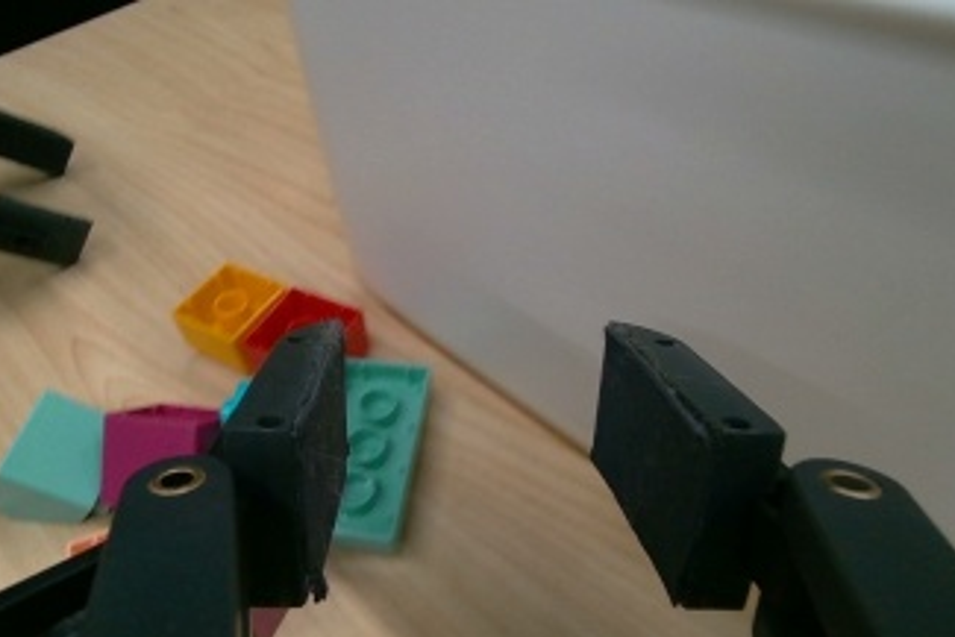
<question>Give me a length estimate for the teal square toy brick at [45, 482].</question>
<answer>38 mm</answer>
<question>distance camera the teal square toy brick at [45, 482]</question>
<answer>191 mm</answer>
